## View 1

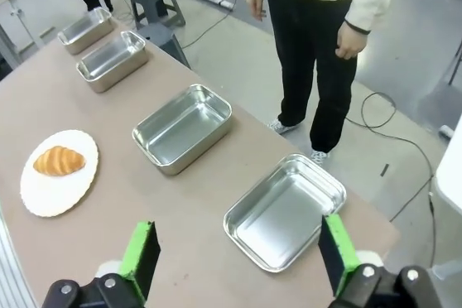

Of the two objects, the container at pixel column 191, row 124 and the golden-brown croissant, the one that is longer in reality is the container.
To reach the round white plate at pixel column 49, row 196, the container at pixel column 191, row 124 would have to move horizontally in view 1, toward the left.
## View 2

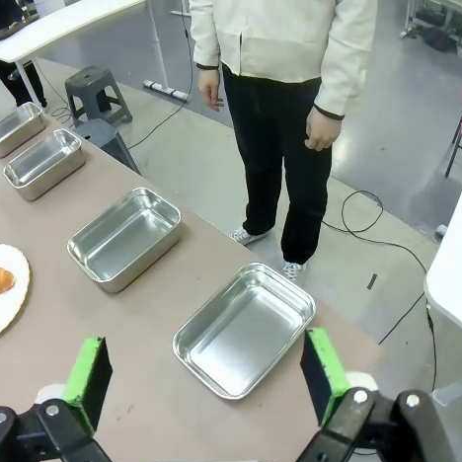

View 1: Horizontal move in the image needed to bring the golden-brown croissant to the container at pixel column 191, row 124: right.
